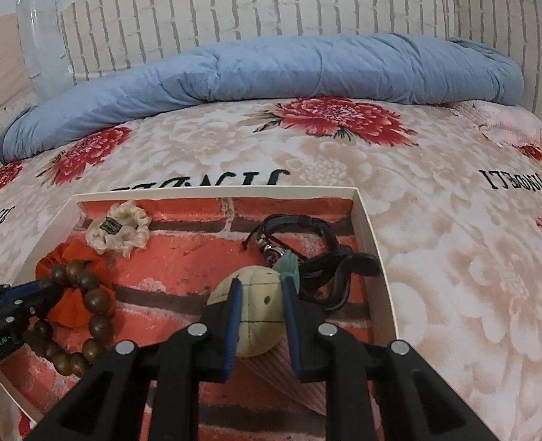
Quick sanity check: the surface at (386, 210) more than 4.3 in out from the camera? yes
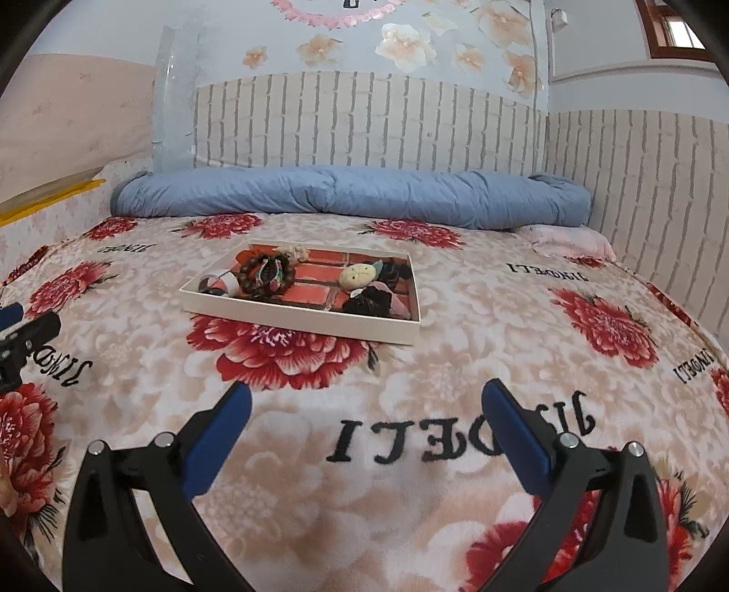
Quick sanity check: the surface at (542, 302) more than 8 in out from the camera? yes
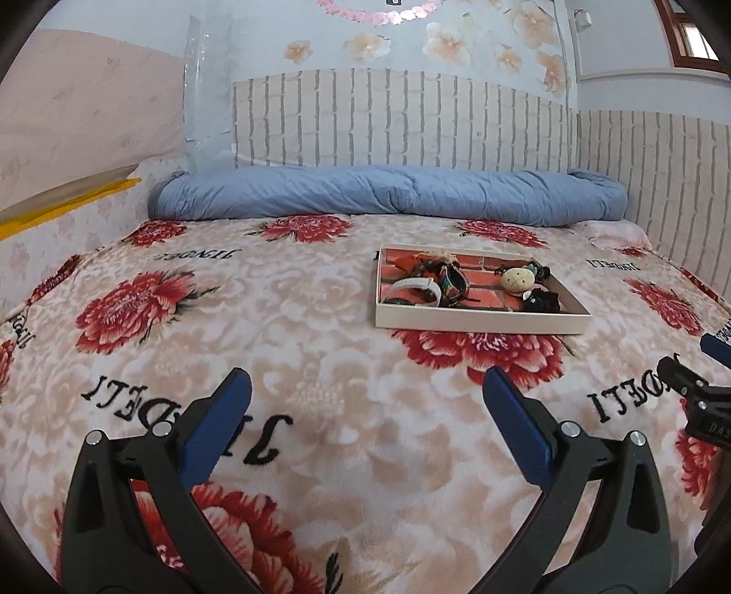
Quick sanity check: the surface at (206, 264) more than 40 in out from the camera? no
